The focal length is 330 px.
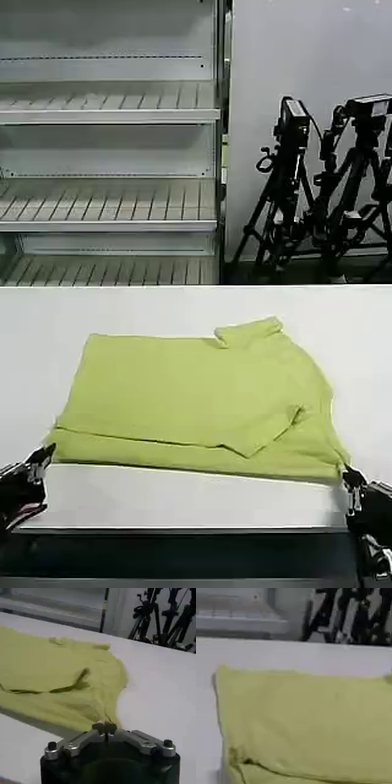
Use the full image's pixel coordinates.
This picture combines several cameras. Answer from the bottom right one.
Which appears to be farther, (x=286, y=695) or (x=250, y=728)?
(x=286, y=695)

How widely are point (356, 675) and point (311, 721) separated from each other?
207 mm

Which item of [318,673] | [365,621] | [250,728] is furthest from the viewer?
[365,621]

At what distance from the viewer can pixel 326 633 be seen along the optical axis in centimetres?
143.5

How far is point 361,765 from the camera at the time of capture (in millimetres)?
319

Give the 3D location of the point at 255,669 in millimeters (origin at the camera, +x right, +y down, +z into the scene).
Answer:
(-60, -25, 508)

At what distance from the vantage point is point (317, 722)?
37.8 cm

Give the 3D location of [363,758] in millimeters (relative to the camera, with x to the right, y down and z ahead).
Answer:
(64, 70, 331)

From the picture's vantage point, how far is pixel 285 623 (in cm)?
110.4

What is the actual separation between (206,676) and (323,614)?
1057 mm

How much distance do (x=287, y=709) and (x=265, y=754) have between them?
0.326ft

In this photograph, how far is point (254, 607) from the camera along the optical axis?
1281 mm

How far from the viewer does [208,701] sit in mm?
393

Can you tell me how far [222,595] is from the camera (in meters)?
1.388

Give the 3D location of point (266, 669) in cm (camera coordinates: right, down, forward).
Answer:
(-4.4, -2.5, 51.8)

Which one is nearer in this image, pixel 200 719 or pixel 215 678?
pixel 200 719

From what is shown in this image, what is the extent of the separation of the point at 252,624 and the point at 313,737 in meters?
0.790

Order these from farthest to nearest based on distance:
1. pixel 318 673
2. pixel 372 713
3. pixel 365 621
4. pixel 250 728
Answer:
pixel 365 621 → pixel 318 673 → pixel 372 713 → pixel 250 728

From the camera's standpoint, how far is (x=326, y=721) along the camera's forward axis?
38.4 cm

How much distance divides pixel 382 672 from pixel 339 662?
0.071 m

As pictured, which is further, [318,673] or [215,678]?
[318,673]

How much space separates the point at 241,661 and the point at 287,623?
1.943 feet

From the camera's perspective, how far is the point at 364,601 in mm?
1208
